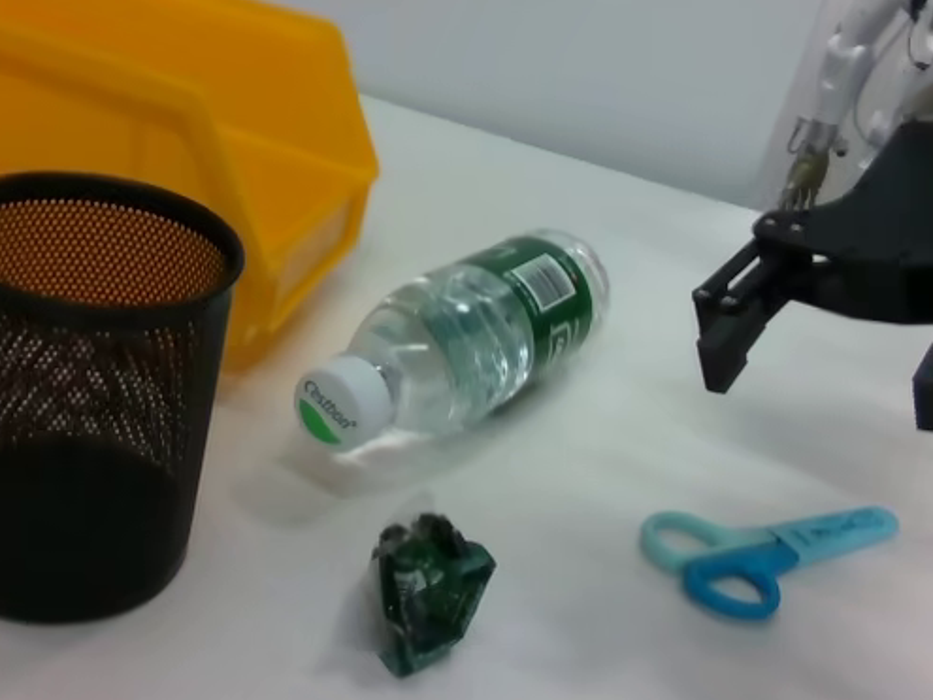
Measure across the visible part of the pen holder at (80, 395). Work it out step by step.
Physical span: about 13.0 cm
Edges: (75, 621), (89, 176)
Span in pixels = sqrt((89 - 75)^2 + (621 - 176)^2) = 445 px
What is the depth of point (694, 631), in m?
0.383
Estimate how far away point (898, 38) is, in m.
2.108
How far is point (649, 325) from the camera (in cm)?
59.5
